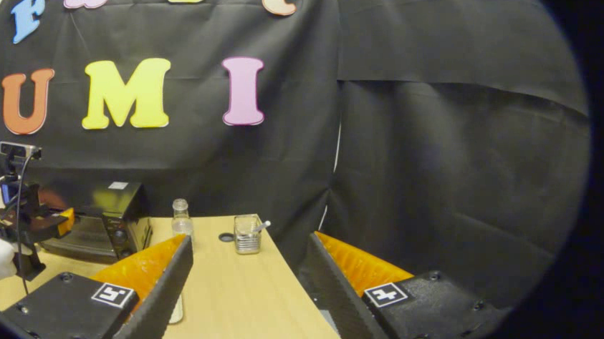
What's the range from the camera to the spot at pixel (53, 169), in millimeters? Approximately 489 millimeters.
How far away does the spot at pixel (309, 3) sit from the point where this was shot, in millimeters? 836 millimeters or so.
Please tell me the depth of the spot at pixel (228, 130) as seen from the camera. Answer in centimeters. That's 84.6 centimeters.
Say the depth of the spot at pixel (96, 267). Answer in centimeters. Its depth is about 36.9 centimeters.
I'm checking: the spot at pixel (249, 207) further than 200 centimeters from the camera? nope
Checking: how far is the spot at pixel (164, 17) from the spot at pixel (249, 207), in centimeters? 100.0 centimeters
